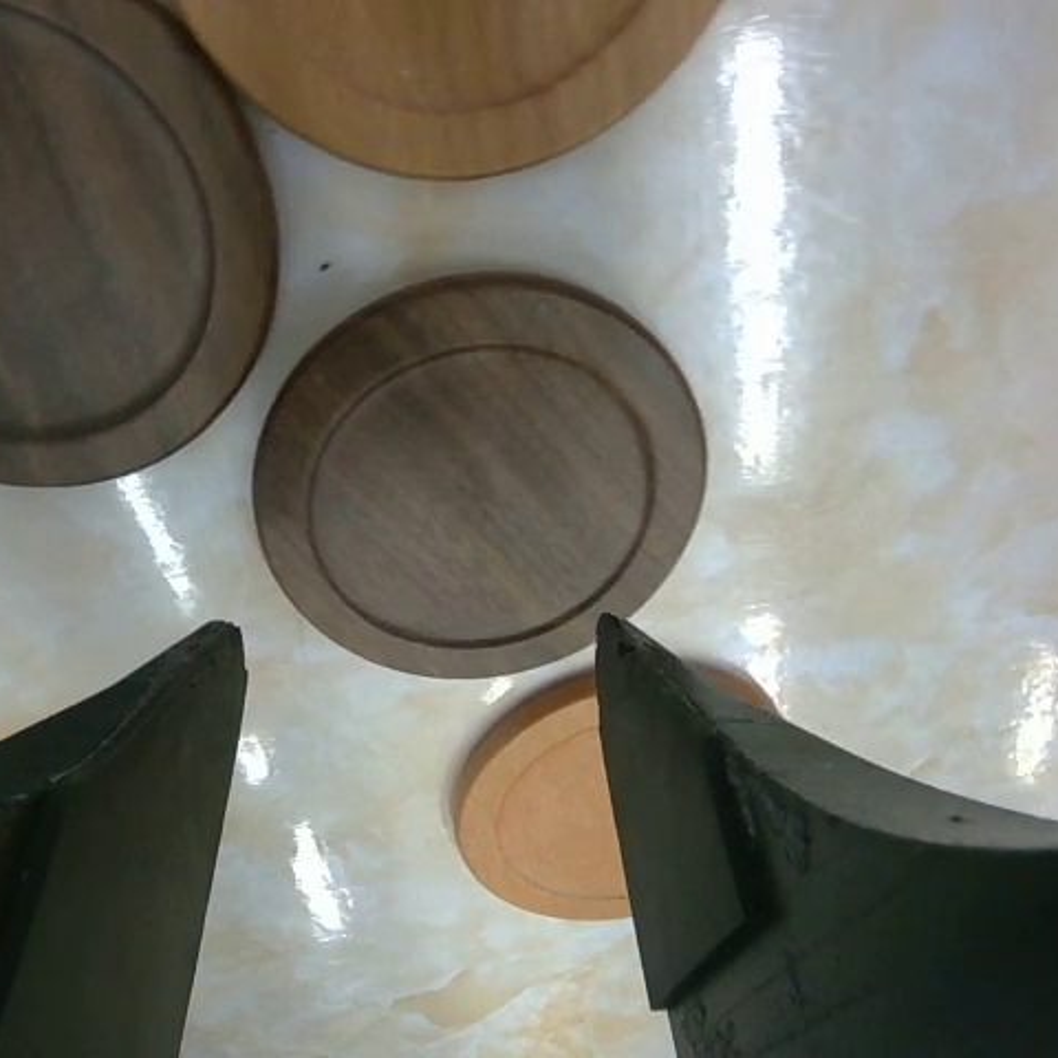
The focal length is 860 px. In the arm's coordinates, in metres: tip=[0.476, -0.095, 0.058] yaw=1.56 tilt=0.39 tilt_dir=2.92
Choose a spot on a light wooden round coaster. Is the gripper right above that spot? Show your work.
Light wooden round coaster: pixel (534, 814)
Where the gripper would land: (404, 550)
Error right in the picture ≈ 0.033 m
Error up in the picture ≈ -0.082 m
Picture right, in the arm's axes = (cos(yaw), sin(yaw)) = (cos(1.56), sin(1.56)) = (0.011, 1.000)
Picture up, in the arm's axes = (-sin(yaw), cos(yaw)) = (-1.000, 0.011)
Move = error right × picture right + error up × picture up = 0.033 × (0.011, 1.000) + (-0.082) × (-1.000, 0.011) = (0.082, 0.032) m
Goal = tip + move = (0.476, -0.095) + (0.082, 0.032) = (0.558, -0.063) m
Length of the move = √(0.082² + 0.032²) = 0.088 m
Lined up (within 0.02 m)? 0.088 ≥ 0.02, so no
